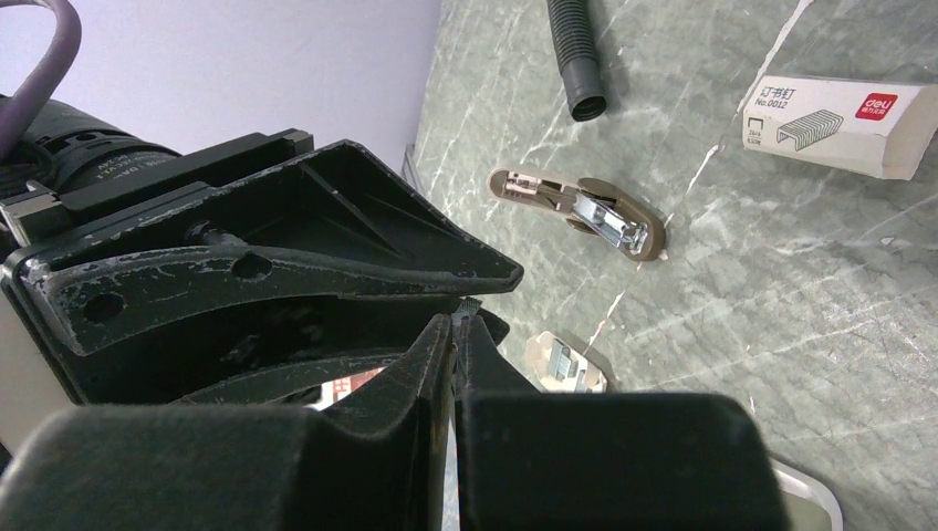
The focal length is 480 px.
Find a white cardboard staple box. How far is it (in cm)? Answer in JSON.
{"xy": [854, 126], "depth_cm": 15.1}
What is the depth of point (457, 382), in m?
0.09
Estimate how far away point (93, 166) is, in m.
0.16
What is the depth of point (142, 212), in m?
0.12
